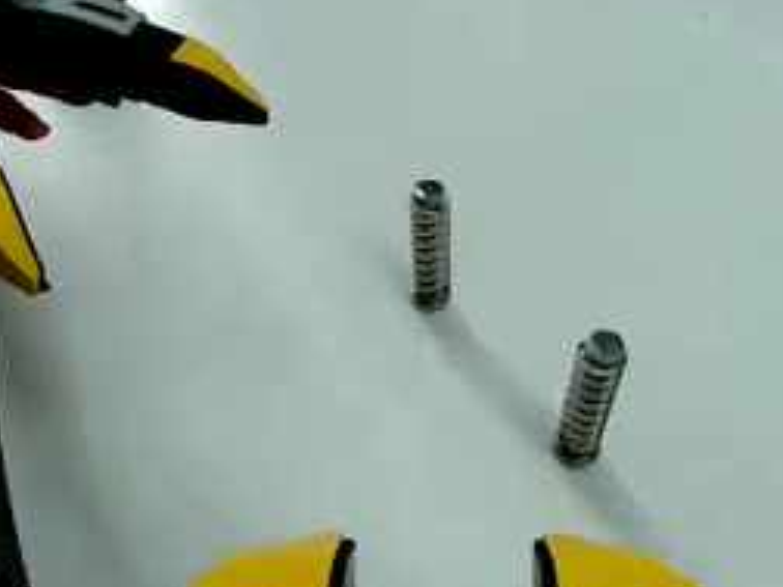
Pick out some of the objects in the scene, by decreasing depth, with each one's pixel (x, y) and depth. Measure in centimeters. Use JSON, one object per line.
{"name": "metal spring", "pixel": [430, 203], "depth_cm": 24.0}
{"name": "metal spring", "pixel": [601, 361], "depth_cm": 18.2}

